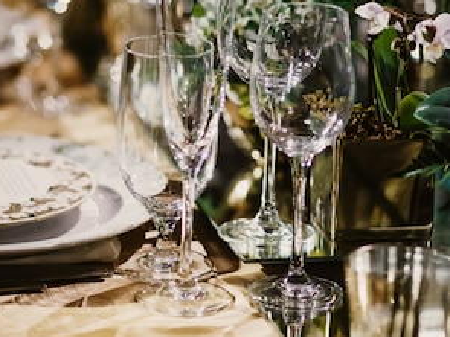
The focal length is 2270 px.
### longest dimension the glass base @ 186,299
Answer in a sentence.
The longest measurement of the glass base @ 186,299 is around 0.2 ft.

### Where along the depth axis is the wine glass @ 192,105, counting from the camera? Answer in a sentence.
The wine glass @ 192,105 has a depth from the camera of 4.8 ft.

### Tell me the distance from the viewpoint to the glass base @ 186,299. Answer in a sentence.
In camera coordinates, the glass base @ 186,299 has a depth of 4.9 ft.

